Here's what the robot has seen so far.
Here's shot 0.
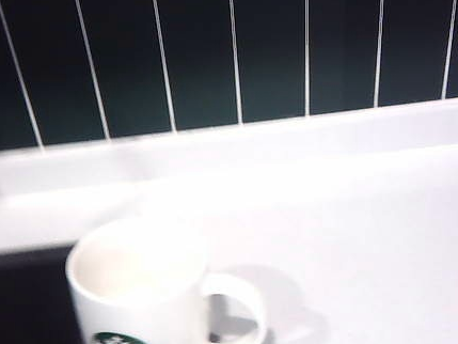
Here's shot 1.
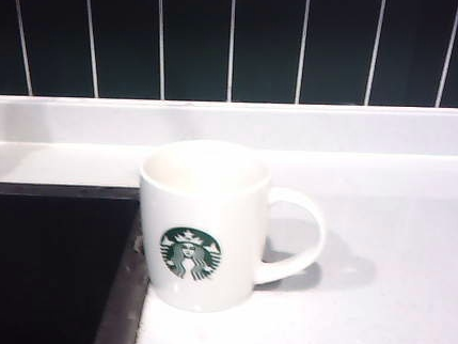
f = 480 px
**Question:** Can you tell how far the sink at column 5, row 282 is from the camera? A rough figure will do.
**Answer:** The camera is 48 centimetres from the sink at column 5, row 282.

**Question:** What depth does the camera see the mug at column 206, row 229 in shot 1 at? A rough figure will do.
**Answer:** The mug at column 206, row 229 in shot 1 sits about 29 centimetres away.

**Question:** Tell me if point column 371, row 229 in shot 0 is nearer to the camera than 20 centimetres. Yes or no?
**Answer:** No.

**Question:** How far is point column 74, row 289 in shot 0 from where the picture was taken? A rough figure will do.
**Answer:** It's about 28 centimetres away.

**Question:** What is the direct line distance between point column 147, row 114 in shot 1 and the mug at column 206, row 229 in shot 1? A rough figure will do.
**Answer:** About 29 centimetres.

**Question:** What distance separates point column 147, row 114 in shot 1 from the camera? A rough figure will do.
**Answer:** About 55 centimetres from the camera.

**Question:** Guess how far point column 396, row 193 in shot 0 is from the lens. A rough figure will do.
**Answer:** Somewhere near 51 centimetres.

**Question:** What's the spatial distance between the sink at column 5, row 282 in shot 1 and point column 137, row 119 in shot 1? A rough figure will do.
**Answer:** Around 22 centimetres, point to point.

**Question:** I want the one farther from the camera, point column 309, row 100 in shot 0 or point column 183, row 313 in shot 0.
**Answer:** Point column 309, row 100 in shot 0 is the farther one.

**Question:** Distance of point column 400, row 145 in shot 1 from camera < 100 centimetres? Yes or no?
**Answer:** Yes.

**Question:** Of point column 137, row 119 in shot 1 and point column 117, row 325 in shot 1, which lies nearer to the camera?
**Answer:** Point column 117, row 325 in shot 1 is closer to the camera.

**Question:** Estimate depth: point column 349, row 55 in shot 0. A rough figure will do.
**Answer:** The depth is 54 centimetres.

